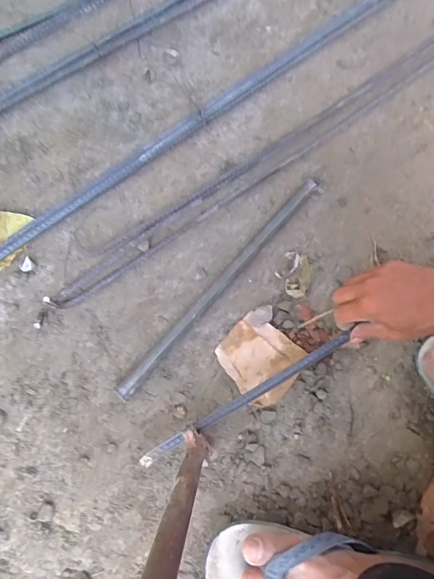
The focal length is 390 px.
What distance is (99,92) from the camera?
60.7 centimetres

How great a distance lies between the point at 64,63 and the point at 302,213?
433 mm

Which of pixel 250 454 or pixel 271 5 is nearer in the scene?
pixel 250 454

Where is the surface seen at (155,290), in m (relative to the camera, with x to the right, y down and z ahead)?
(-0.087, 0.001, 0.547)

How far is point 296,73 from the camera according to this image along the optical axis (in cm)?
61.3

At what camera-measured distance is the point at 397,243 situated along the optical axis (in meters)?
0.555

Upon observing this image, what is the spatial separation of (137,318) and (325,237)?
0.958ft

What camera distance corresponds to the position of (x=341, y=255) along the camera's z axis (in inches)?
21.81

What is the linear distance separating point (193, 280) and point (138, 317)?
9.2 cm

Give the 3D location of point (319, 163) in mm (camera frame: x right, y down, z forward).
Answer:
(154, -189, 582)

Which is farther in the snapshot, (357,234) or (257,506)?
(357,234)

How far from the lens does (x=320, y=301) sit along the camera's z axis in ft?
1.784

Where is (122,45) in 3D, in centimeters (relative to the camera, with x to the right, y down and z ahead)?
(-14.7, -38.1, 60.5)

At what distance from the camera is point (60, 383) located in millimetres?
509

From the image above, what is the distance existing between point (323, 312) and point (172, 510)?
330mm

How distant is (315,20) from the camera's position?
63.8 centimetres

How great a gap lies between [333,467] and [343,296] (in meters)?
0.214

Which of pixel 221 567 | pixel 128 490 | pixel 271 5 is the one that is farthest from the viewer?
pixel 271 5

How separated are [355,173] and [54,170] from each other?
45.3 cm

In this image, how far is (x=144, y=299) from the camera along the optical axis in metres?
0.541

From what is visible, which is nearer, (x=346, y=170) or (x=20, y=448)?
(x=20, y=448)

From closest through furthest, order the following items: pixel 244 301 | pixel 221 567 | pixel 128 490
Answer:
1. pixel 221 567
2. pixel 128 490
3. pixel 244 301

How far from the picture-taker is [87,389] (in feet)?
1.663
